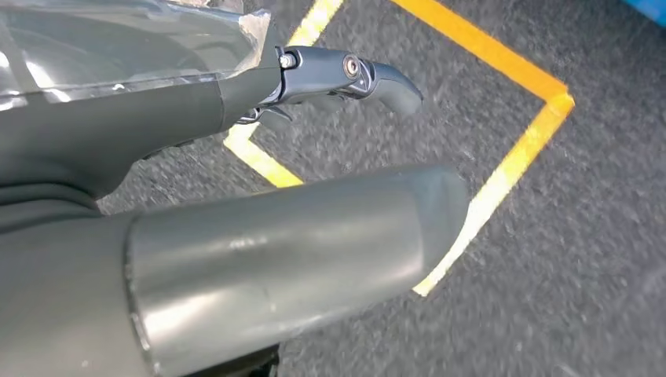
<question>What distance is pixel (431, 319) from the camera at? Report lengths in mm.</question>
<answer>Around 252 millimetres</answer>
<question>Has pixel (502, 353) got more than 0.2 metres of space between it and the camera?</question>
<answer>Yes</answer>
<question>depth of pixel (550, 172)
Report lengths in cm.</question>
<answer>Around 23.4 centimetres</answer>
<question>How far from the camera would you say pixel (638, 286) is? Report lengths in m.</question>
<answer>Around 0.239 metres</answer>
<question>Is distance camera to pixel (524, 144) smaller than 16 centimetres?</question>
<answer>No</answer>
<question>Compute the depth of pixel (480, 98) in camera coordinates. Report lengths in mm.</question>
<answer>Around 230 millimetres</answer>
